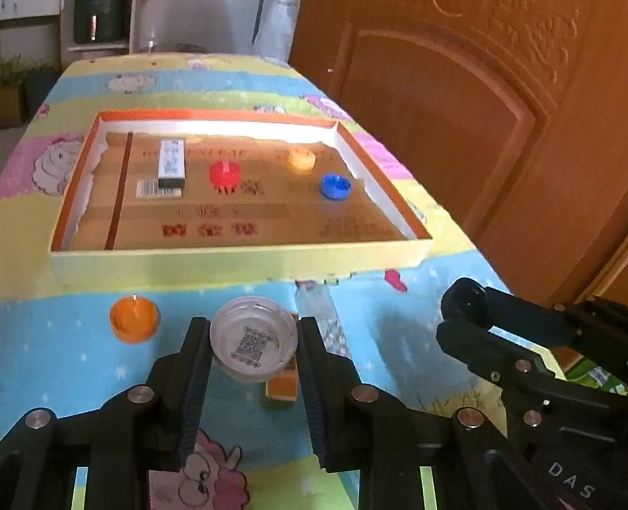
Operator: Tell me the distance from the camera to point (189, 35).
Robot: It's about 62.8 inches away.
Operator: Does the camera see point (311, 331) from a shorter distance than point (175, 95)?
Robot: Yes.
Operator: In this picture, how far from the camera is point (132, 208)?
Robot: 10.3 inches or so.
Operator: How much distance separates the camera from point (188, 56)?
Robot: About 24.8 inches.
Operator: How far off is point (189, 35) from point (188, 56)?
Robot: Roughly 52.1 inches in a straight line.
Operator: Along the viewing direction, how far away is point (90, 398)?
Robot: Around 6.1 inches.
Operator: What's the depth of point (81, 257) in this frame?
Robot: Depth: 7.2 inches.
Operator: Point (90, 398) is how far from point (175, 95)?
Robot: About 17.9 inches, straight-line.
